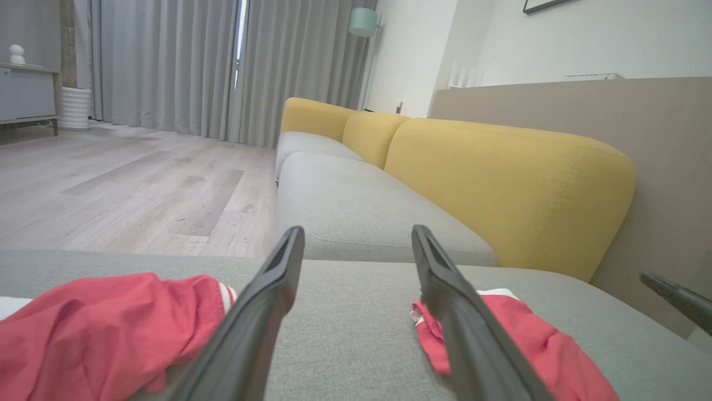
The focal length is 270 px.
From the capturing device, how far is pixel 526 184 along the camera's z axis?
741 millimetres

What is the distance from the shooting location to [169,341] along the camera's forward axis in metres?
0.18

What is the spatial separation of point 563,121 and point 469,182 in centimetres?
43.4

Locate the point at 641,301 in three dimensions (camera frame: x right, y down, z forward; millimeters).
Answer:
(774, 238, 701)

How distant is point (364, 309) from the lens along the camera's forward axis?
12.29 inches

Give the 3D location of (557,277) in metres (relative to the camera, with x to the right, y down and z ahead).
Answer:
(0.423, 0.134, 0.562)

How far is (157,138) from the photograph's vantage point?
266.3 cm

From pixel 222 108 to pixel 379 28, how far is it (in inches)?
80.15

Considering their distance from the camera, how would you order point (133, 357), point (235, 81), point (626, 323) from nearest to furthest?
1. point (133, 357)
2. point (626, 323)
3. point (235, 81)

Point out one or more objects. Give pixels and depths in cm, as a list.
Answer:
- grey seat (361, 211): 71.4 cm

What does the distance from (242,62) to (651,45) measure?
3.39 meters

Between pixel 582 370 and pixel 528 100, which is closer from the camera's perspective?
pixel 582 370

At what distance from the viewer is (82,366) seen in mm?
145

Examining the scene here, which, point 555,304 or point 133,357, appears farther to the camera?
point 555,304

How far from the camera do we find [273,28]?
9.947ft

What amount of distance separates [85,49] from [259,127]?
1833mm

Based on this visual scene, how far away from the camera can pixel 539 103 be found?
1.08 metres

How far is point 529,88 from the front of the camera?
3.715ft
